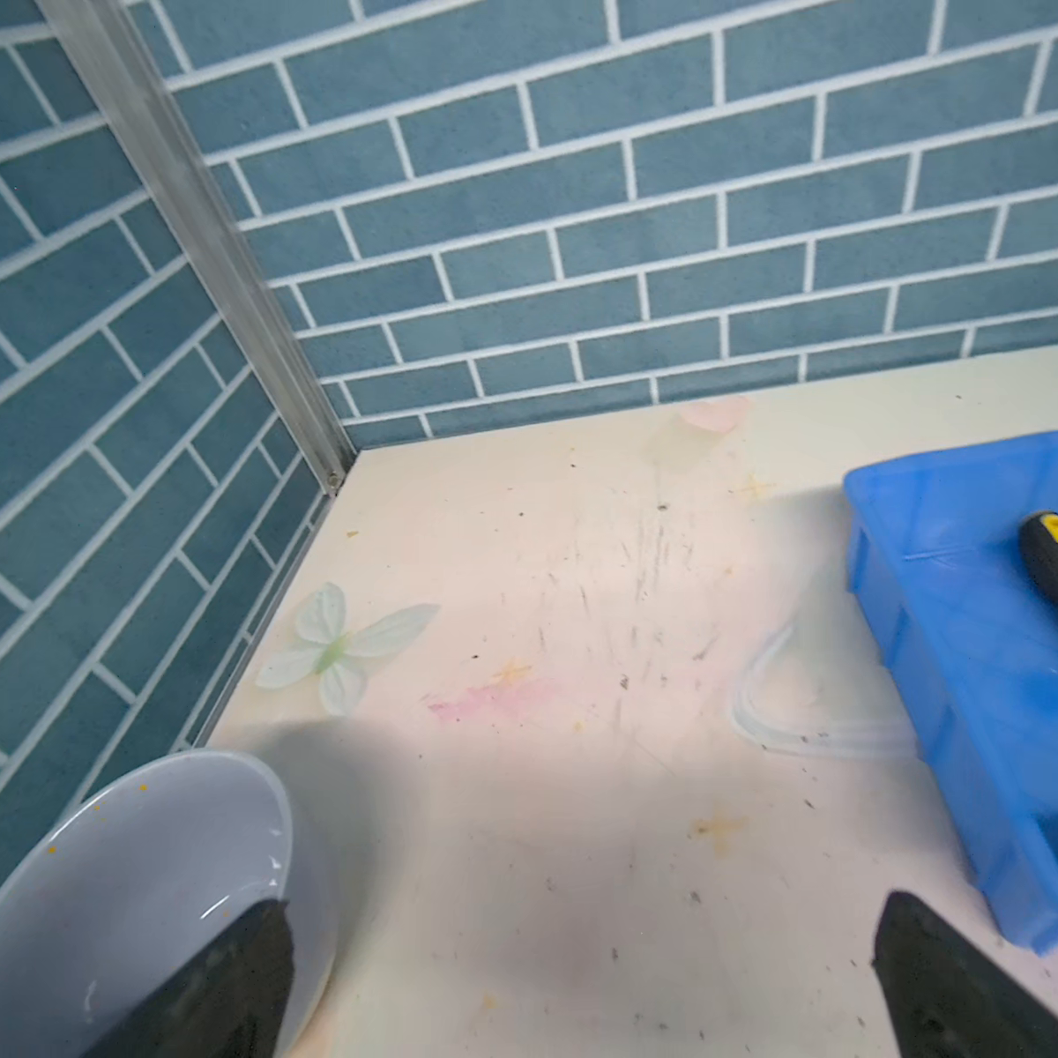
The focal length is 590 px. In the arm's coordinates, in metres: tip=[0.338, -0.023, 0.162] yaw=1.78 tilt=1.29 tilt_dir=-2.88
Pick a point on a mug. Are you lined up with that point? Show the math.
Mug: pixel (122, 879)
Going straight down, the gripper lands at: (672, 1055)
Gap right in the image: about -0.223 m
Gap up in the image: about 0.054 m
Image right, in the arm's axes = (cos(yaw), sin(yaw)) = (cos(1.78), sin(1.78)) = (-0.208, 0.978)
Image up, in the arm's axes = (-sin(yaw), cos(yaw)) = (-0.978, -0.208)
Move = gap right * image right + gap up * image up = -0.223 * (-0.208, 0.978) + 0.054 * (-0.978, -0.208) = (-0.006, -0.229) m
Target = tip + move = (0.338, -0.023) + (-0.006, -0.229) = (0.332, -0.252) m
Distance to move = sqrt((-0.006)^2 + (-0.229)^2) = 0.229 m
Lined up (within 0.02 m)? 0.229 >= 0.02, so no
